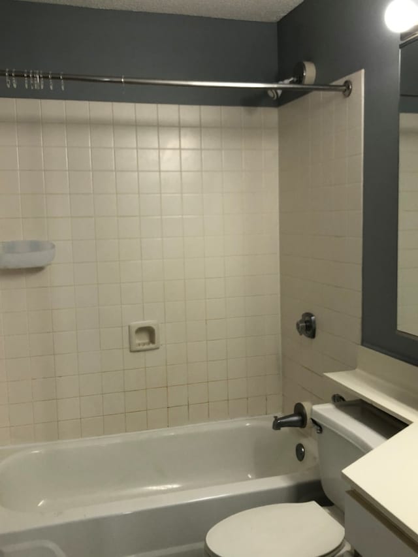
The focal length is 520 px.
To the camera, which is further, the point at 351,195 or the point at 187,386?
the point at 187,386

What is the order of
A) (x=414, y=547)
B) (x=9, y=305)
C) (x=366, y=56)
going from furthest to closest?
1. (x=9, y=305)
2. (x=366, y=56)
3. (x=414, y=547)

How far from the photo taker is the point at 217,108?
8.26 ft

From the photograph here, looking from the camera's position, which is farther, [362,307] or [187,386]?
[187,386]

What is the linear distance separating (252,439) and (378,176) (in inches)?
57.0

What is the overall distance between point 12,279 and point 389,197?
5.34 feet

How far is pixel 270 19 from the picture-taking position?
2.48 m

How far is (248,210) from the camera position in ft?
8.54

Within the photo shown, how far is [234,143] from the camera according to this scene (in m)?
2.55

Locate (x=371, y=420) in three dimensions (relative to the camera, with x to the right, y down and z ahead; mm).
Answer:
(538, 470, 1711)

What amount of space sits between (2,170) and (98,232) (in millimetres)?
492

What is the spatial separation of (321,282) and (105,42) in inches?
56.8

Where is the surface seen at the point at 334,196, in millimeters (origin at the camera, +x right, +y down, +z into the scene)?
(514, -334, 2111)

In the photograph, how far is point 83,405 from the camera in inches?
97.0

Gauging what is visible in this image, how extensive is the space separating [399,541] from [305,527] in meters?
0.62

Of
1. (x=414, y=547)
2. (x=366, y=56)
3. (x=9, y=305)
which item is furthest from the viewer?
(x=9, y=305)

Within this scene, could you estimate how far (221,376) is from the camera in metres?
2.65

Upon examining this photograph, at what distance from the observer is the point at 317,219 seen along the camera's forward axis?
7.38ft

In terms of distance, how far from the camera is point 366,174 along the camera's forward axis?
1.90 meters

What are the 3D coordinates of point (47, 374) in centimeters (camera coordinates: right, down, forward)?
(-75, 45, 240)

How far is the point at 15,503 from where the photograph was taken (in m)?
2.20

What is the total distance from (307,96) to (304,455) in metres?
1.55

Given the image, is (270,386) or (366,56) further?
(270,386)
